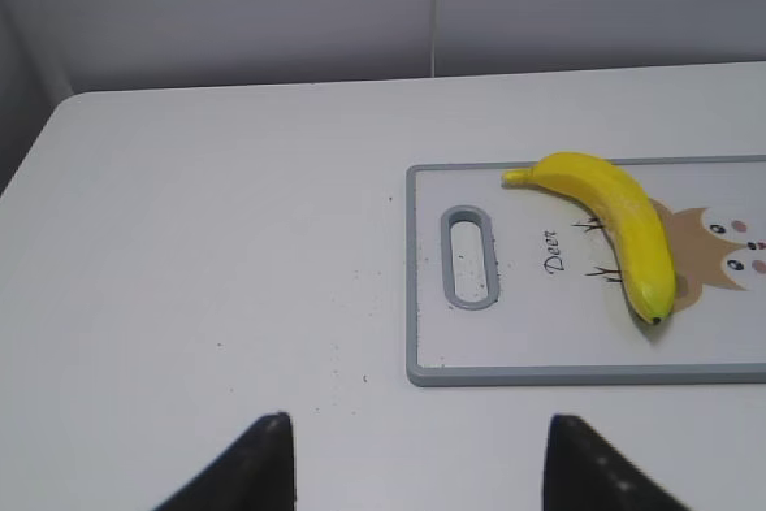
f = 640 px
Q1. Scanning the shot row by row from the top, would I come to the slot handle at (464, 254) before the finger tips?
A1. yes

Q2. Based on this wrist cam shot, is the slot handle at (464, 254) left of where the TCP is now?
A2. no

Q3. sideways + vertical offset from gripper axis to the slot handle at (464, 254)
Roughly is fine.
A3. right by 2 inches / down by 3 inches

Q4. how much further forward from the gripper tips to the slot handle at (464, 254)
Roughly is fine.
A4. 15 inches

